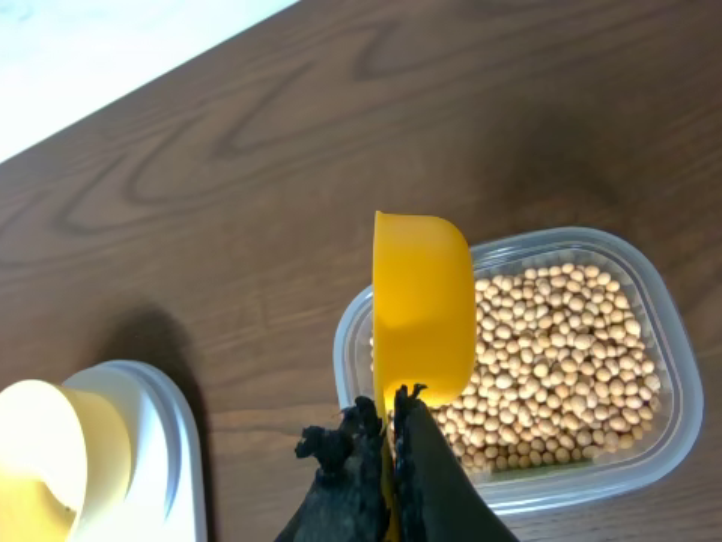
Q: Guess how far point (x=534, y=356) is from the lens. Use a full sentence.
A: From the lens, point (x=534, y=356) is about 23.4 cm away.
Q: Distance of point (x=68, y=372) from the lens? Use a full sentence.
A: Point (x=68, y=372) lies at roughly 43.6 cm from the camera.
Q: Point (x=179, y=113) vs point (x=286, y=223): is the first one farther from the camera?
A: Yes.
Q: How far into the scene is point (x=145, y=247), counting from the camera? Use a full sentence.
A: The depth of point (x=145, y=247) is 42.8 cm.
Q: Does point (x=452, y=155) fall at a range of less than 75 cm from the camera?
A: Yes.
Q: How far from the camera would you say point (x=519, y=211) is? Use a full sentence.
A: Seen from the camera, point (x=519, y=211) lies at a depth of 30.7 cm.
Q: what's the real distance point (x=286, y=223) to point (x=519, y=211)
Use a full sentence.
A: The distance from point (x=286, y=223) to point (x=519, y=211) is 17.1 cm.
